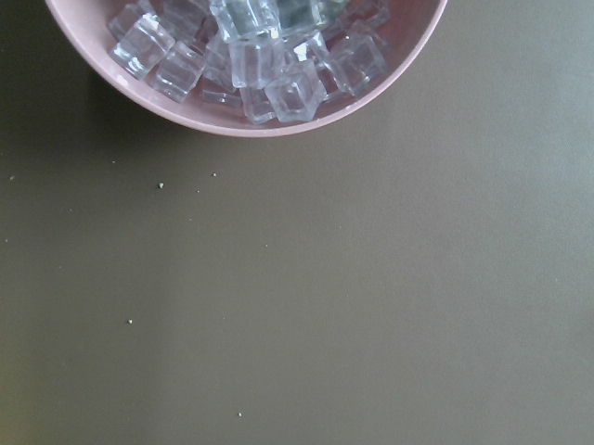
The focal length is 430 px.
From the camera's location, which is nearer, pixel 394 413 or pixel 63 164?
pixel 63 164

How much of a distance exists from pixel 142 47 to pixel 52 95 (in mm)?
105

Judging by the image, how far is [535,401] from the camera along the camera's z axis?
1.118 ft

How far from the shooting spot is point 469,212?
31.9 cm

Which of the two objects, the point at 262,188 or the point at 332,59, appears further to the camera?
the point at 262,188

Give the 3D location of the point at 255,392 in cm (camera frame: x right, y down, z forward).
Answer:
(-3.2, 12.9, 32.1)

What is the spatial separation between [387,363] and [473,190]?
0.146m

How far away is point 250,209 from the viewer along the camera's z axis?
305 mm

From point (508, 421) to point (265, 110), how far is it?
30.6 centimetres

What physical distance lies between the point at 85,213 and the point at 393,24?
0.768 ft

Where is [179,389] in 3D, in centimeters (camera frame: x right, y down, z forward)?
(-8.7, 12.5, 31.6)

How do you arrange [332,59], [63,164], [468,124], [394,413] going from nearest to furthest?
1. [332,59]
2. [63,164]
3. [468,124]
4. [394,413]

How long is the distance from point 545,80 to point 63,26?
1.018 ft

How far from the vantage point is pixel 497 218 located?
1.053 ft

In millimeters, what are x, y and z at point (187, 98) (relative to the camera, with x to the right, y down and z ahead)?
(-63, -70, 247)

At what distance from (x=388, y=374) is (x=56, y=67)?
1.052ft

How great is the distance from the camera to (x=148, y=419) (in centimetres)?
31.7

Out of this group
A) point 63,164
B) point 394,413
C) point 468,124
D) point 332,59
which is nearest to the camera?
point 332,59

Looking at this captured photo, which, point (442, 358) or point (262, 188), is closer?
point (262, 188)

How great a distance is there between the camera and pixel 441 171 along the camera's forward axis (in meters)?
0.313

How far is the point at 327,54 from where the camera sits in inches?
9.02

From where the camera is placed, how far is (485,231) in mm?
321

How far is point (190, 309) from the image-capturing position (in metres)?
0.310
